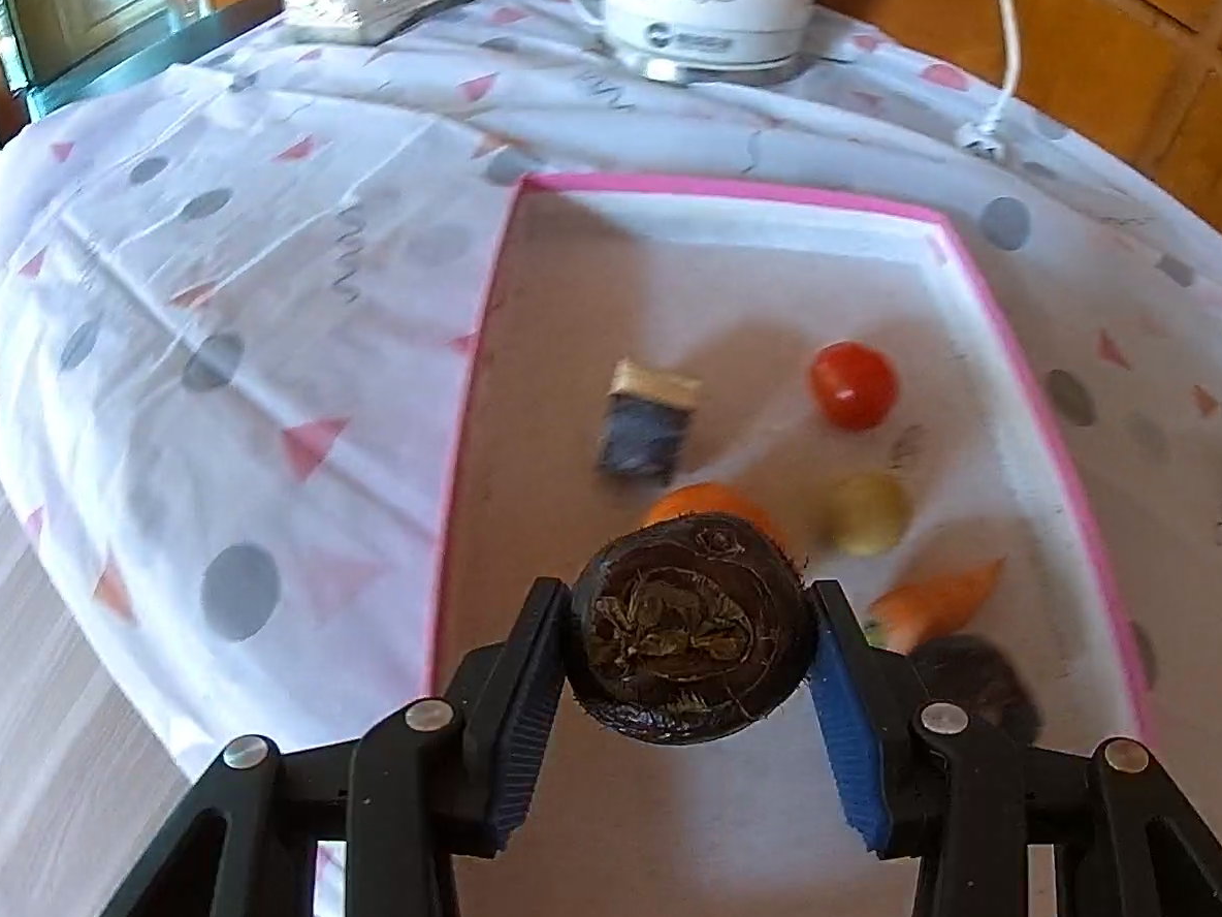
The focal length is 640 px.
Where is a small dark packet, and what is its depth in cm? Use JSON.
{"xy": [648, 421], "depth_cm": 17.1}
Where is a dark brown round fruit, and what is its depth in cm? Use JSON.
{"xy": [689, 633], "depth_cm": 9.8}
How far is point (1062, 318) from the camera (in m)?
0.285
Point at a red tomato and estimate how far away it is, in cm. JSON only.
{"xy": [855, 385], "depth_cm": 20.3}
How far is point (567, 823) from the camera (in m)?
0.133
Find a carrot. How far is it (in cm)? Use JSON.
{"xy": [942, 594], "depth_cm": 16.6}
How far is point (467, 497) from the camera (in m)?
0.165
